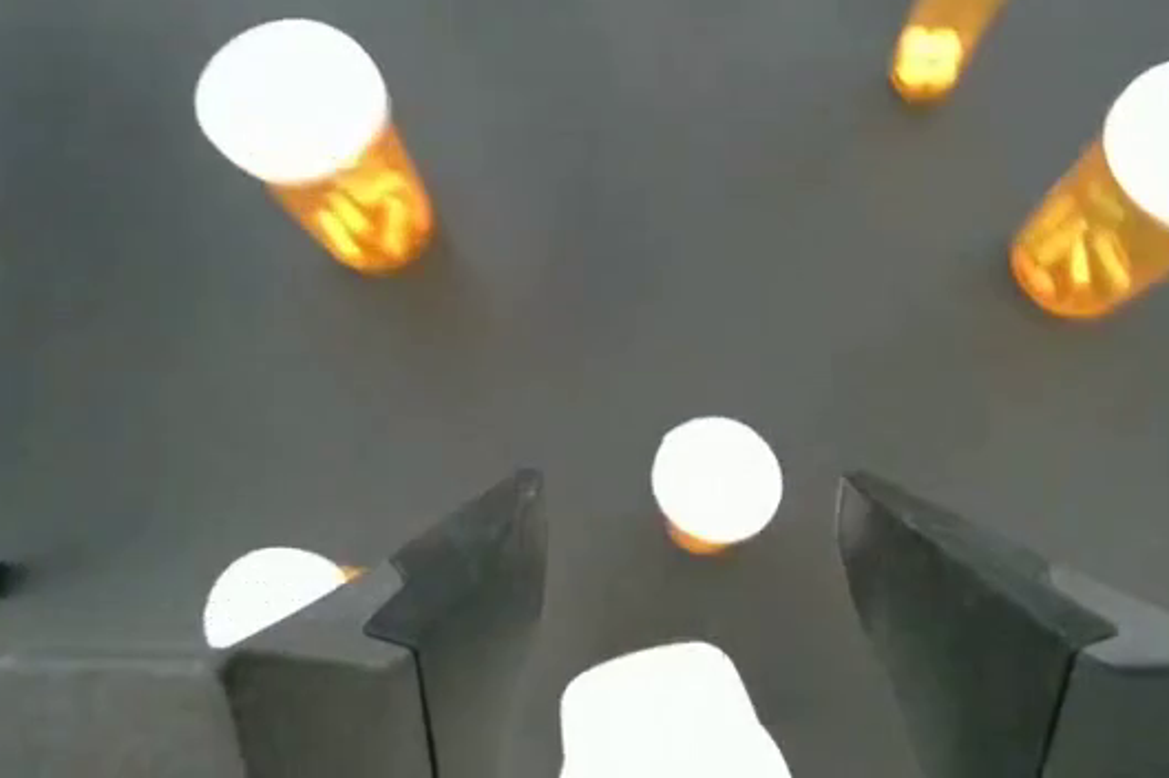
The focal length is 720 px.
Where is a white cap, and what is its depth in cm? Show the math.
Location: (292, 93)
Endpoints: (229, 161), (353, 37)
Apparent size = √((353 - 229)² + (161 - 37)²) = 175 px
Real size ≈ 4.7 cm
Depth = focal length · real size / apparent size = 720 · 4.7 / 175 = 19.3 cm
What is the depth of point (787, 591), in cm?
20.9
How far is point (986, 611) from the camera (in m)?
0.07
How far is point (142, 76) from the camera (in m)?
0.28
